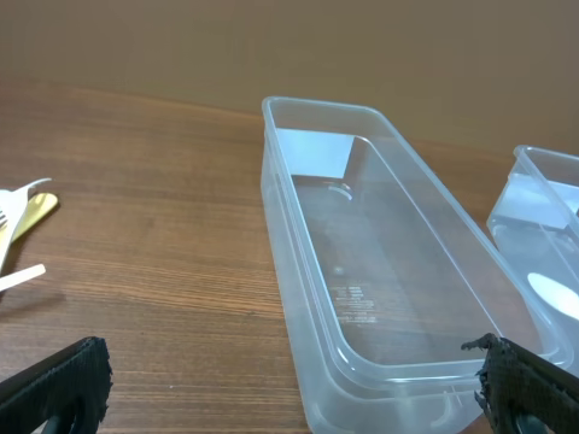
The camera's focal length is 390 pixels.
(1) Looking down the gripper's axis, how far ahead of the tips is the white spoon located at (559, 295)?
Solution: approximately 238 millimetres
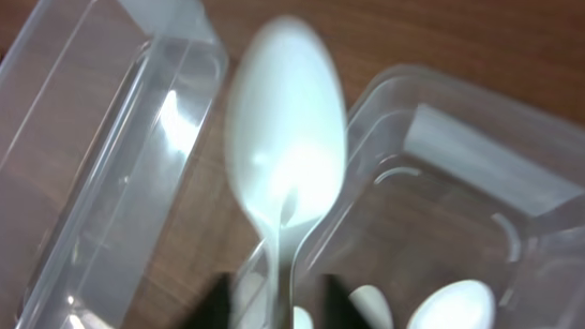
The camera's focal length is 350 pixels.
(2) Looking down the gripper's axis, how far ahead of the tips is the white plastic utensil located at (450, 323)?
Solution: approximately 76 millimetres
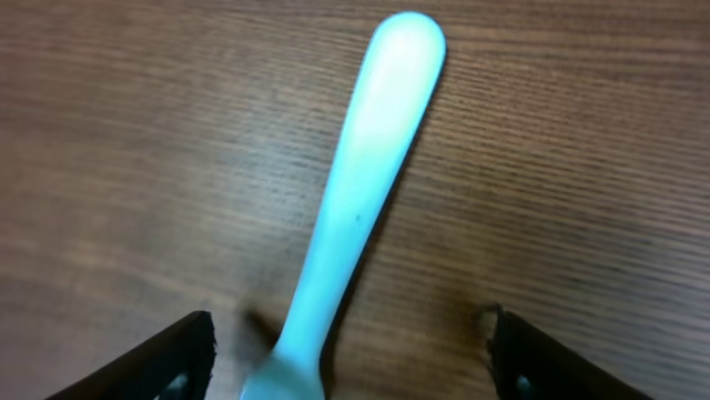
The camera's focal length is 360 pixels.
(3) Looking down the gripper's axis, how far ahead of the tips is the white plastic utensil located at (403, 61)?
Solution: approximately 39 millimetres
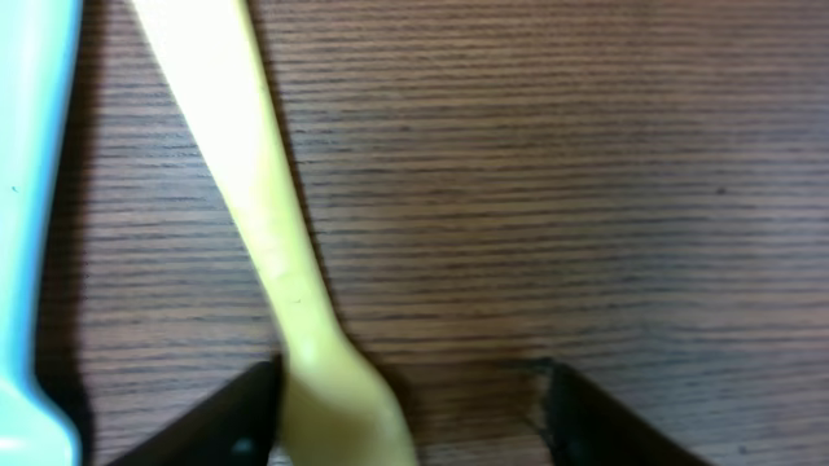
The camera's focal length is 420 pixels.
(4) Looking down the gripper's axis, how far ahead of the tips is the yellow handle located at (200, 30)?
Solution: approximately 29 millimetres
